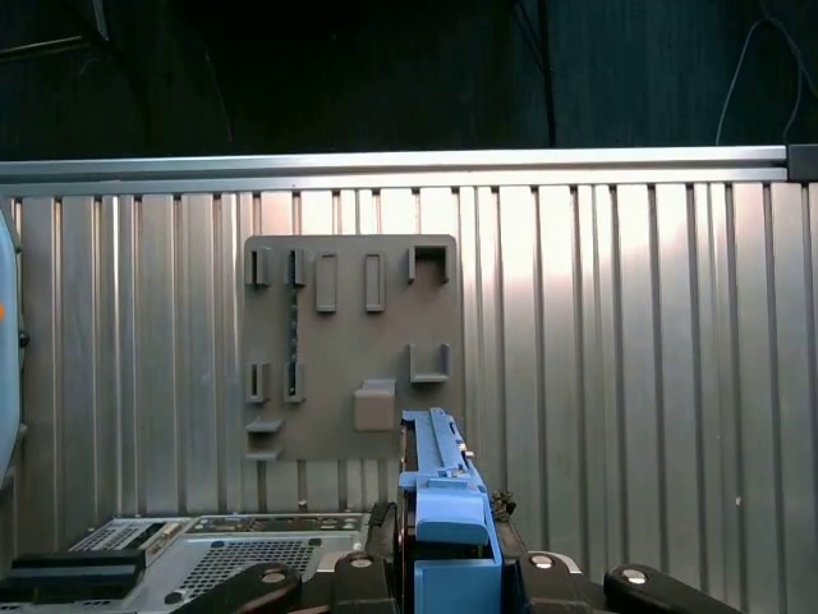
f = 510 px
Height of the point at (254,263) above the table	1.1 in.
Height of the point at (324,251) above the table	0.7 in.
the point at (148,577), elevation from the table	5.0 in.
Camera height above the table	19.8 in.
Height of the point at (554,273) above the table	0.0 in.
